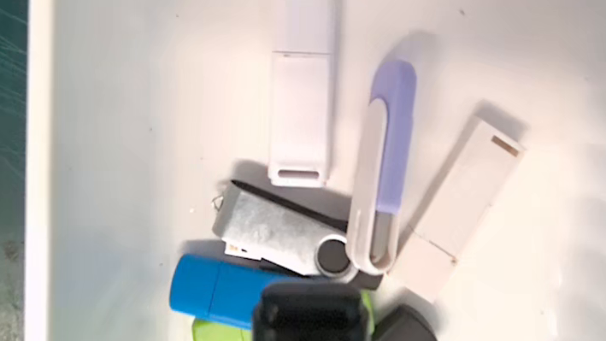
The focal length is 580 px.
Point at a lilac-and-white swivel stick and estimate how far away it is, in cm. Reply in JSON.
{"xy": [383, 166], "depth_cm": 19.1}
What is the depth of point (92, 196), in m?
0.147
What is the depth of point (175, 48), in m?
0.185
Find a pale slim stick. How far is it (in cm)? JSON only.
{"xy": [460, 210], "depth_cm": 19.4}
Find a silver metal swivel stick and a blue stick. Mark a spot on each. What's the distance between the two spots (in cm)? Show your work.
Silver metal swivel stick: at (282, 231), depth ≈ 18.8 cm
Blue stick: at (211, 293), depth ≈ 18.4 cm
Offset across the image ≈ 2.9 cm
Depth offset = 18.8 - 18.4 = 0.4 cm
Straight-line distance = √(offset across the image² + depth offset²) = √(2.9² + 0.4²) = 2.9 cm
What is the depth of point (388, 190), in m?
0.191
